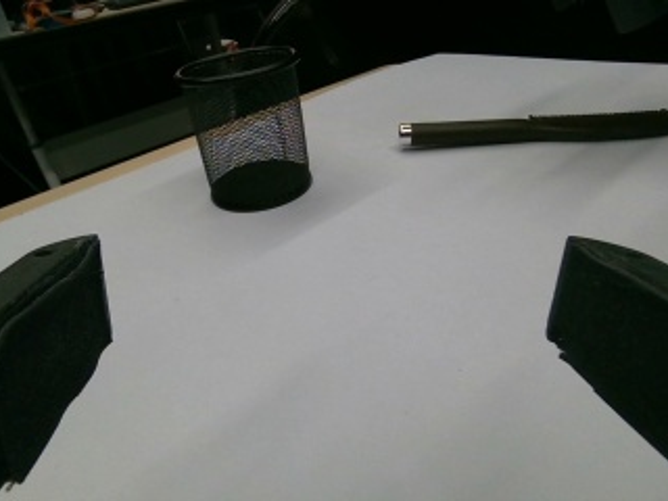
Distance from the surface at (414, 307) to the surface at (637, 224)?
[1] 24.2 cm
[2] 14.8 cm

2

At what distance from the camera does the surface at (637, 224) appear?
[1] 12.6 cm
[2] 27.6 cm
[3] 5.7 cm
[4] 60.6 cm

2

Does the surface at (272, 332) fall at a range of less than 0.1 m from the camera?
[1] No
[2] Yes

1

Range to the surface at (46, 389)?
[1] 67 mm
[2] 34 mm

1

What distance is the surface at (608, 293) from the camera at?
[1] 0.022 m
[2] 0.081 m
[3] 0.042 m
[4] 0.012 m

2

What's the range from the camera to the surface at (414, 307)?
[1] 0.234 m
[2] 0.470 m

1

